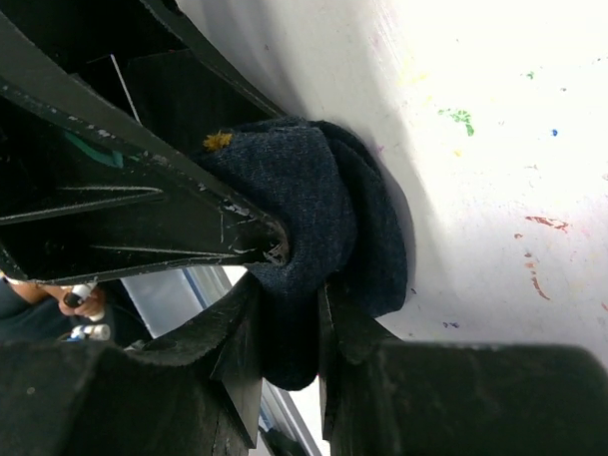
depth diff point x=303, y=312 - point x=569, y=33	23mm.
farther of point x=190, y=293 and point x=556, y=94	Point x=190, y=293.
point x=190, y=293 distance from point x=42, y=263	251mm.
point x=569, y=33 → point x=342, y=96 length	63mm.
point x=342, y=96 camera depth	123mm.
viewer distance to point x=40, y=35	120mm.
